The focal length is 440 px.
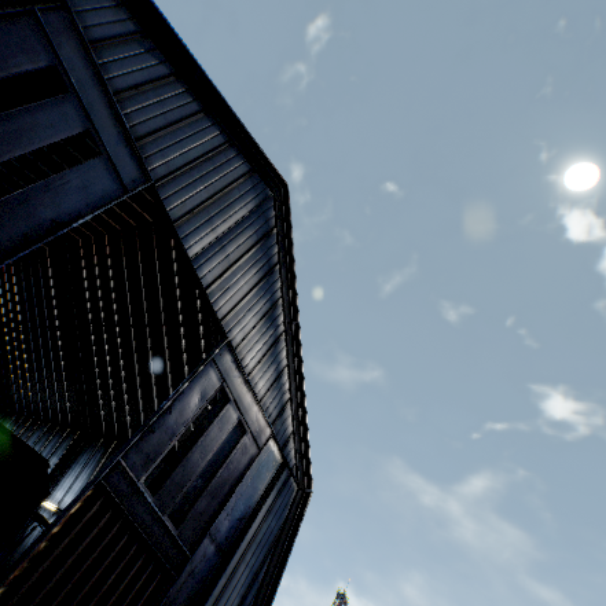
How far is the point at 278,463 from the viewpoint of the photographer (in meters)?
17.5

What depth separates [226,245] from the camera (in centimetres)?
1549

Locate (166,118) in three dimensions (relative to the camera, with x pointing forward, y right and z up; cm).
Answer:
(1345, -426, 565)

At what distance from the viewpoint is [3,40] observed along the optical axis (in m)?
9.29

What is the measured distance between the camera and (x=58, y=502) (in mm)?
24418

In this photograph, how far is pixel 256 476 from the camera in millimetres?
16302

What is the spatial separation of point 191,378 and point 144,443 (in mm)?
2447

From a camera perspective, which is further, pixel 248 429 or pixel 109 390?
pixel 109 390

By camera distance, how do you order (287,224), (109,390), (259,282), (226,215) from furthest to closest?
(109,390)
(287,224)
(259,282)
(226,215)

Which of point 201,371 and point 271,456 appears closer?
point 201,371

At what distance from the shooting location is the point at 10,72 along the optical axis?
30.7 ft

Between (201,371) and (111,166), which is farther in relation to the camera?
(201,371)

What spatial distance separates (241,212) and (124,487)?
33.1 ft

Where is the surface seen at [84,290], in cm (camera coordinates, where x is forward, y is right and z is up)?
(2699, -1422, 76)

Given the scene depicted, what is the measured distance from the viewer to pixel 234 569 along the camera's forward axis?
15.0 meters

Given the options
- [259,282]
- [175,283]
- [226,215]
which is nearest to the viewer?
[226,215]

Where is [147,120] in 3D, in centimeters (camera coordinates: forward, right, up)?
(1281, -465, 538)

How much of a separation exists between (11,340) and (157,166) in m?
29.3

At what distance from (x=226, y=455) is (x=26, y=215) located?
987cm

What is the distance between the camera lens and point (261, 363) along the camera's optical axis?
1693 centimetres

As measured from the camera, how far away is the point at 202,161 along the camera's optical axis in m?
14.7

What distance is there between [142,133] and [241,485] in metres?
12.2

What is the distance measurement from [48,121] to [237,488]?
1255 centimetres
